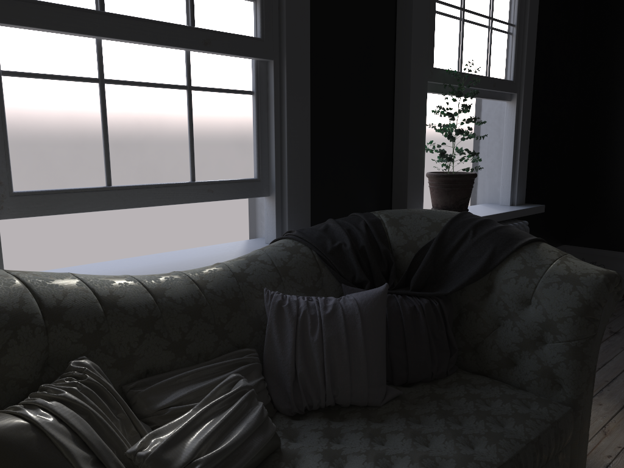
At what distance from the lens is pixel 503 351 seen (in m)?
2.40

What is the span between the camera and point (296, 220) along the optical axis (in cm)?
306

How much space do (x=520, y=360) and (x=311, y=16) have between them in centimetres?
218

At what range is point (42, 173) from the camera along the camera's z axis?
7.21ft

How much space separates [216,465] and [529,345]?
4.76 ft

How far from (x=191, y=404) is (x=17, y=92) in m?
1.38

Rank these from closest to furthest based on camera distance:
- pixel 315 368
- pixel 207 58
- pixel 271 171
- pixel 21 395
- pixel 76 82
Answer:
pixel 21 395, pixel 315 368, pixel 76 82, pixel 207 58, pixel 271 171

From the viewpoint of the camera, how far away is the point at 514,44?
461cm

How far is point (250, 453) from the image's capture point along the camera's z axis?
1.61 m

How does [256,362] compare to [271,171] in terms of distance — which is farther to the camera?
[271,171]

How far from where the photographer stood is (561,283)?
7.41ft

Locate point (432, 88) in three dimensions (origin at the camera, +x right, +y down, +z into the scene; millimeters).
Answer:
(882, -1143, 3939)

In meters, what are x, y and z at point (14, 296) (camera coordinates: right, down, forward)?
(-0.88, 0.15, 1.59)

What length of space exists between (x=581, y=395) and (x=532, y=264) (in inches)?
22.5

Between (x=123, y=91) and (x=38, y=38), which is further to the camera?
(x=123, y=91)

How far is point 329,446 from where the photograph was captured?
183 centimetres

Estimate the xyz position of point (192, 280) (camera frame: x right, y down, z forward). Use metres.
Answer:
(-0.47, 0.14, 2.14)

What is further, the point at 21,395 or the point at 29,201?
the point at 29,201

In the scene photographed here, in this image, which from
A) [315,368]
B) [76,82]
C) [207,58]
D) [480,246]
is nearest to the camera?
[315,368]

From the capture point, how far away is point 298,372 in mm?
2043

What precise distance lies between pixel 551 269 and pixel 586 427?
0.67 meters

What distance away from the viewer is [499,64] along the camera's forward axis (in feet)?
14.8

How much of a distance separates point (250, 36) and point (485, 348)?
1.90m
